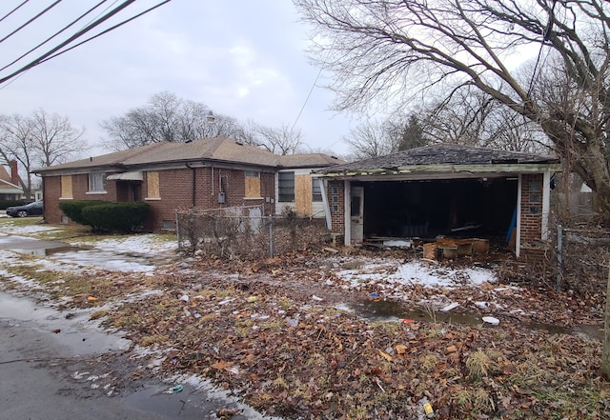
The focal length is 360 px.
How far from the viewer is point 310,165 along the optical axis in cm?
1945

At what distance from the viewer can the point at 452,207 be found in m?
16.4

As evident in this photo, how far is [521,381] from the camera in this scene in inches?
132

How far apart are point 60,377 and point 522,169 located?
31.8 feet

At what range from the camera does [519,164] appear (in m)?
8.87

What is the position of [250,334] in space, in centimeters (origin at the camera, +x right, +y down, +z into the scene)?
(-72, 163, 477)

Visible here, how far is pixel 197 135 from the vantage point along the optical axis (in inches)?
2144

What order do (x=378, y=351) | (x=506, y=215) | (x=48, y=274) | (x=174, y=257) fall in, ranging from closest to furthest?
(x=378, y=351), (x=48, y=274), (x=174, y=257), (x=506, y=215)

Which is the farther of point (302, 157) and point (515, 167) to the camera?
point (302, 157)

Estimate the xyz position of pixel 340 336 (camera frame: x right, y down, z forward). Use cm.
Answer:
(44, 157, 453)

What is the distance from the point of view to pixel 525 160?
346 inches

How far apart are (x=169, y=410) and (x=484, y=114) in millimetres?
20126

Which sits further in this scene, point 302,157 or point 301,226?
point 302,157

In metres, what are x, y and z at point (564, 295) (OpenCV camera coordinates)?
(4.34, 1.43, 6.09)

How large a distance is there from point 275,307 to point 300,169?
14360mm

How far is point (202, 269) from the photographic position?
891cm

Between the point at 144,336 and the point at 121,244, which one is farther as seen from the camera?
the point at 121,244

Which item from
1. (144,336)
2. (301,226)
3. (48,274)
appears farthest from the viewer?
(301,226)

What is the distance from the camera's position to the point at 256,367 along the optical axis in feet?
13.0

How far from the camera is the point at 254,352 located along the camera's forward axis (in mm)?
4270

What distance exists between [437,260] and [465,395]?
21.7 feet

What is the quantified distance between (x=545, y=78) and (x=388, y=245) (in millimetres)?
8656

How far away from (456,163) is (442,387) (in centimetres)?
735
